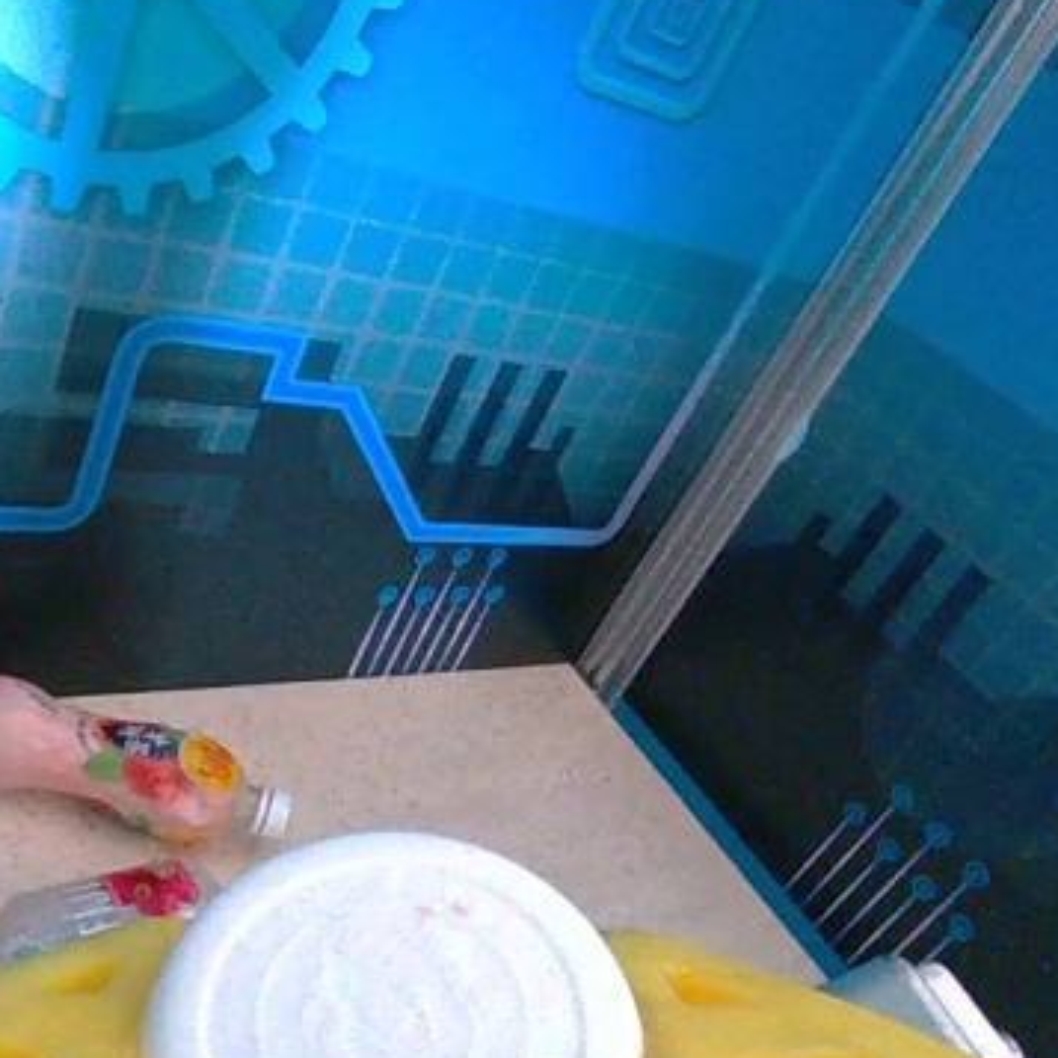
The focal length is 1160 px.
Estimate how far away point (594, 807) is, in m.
0.931
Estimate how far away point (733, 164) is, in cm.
77.4
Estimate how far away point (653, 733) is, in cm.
106.1
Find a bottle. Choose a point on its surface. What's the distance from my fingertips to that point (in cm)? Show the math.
Where the fingertips would meet: pixel (389, 997), depth ≈ 9.3 cm
Bottle: pixel (167, 780), depth ≈ 69.4 cm
Ahead = object depth − fingertip depth = 69.4 − 9.3 = 60.1 cm
Right of the fingertips ≈ -12.5 cm
Down from the fingertips ≈ 9.0 cm
Distance = √(ahead² + right² + down²) = √(60.1² + (-12.5)² + 9.0²) = 62.0 cm
